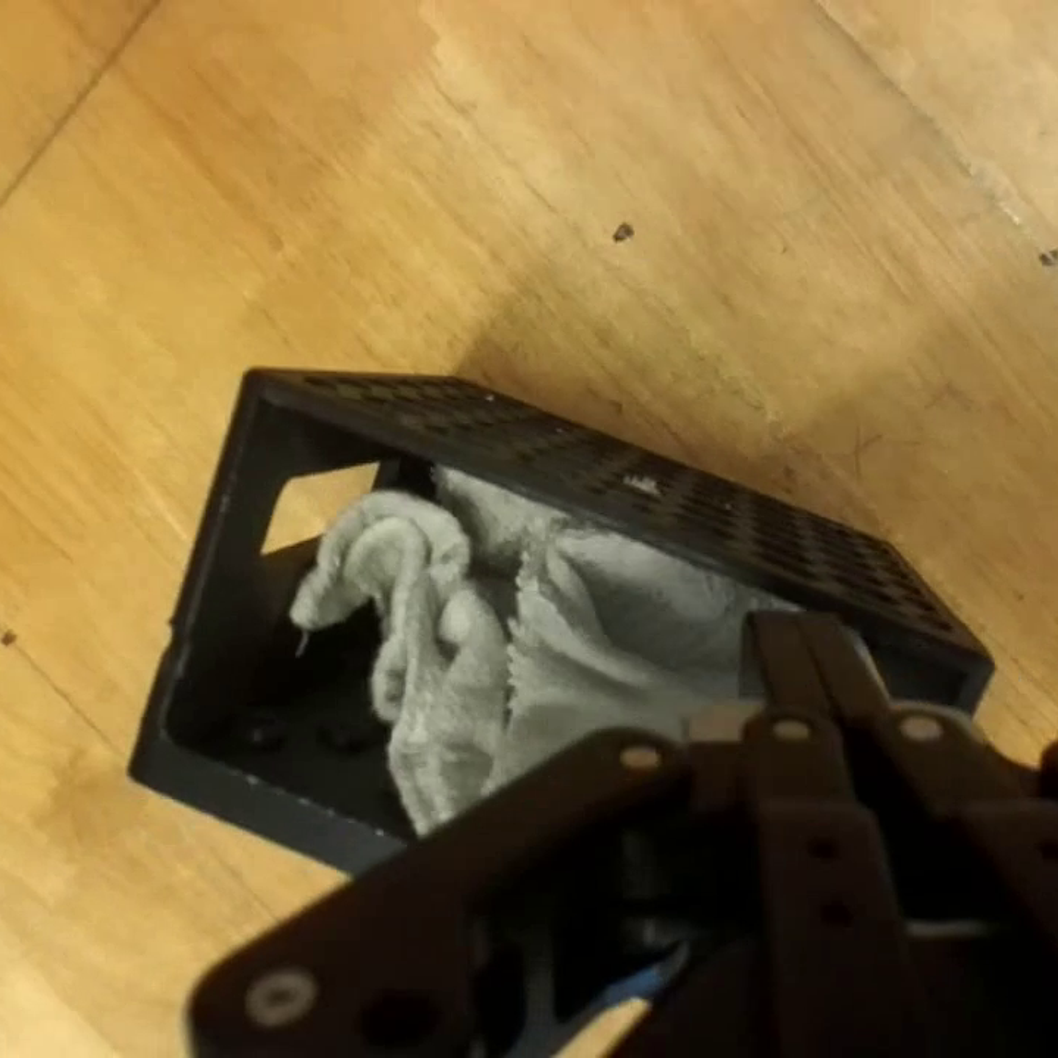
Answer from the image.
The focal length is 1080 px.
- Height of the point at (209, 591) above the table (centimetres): 12.5
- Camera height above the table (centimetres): 30.5
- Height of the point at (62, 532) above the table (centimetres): 0.0
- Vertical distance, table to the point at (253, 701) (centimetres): 10.6
